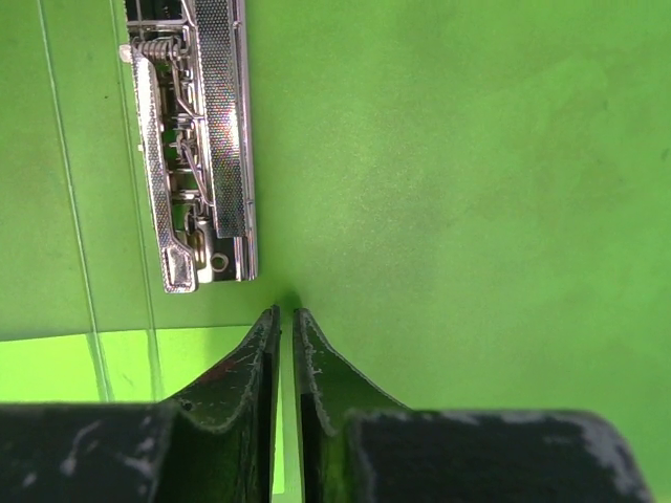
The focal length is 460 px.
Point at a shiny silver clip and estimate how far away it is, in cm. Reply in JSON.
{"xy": [185, 51], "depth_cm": 12.5}
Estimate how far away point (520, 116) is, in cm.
13.8
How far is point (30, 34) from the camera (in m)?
0.122
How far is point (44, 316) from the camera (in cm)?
14.7
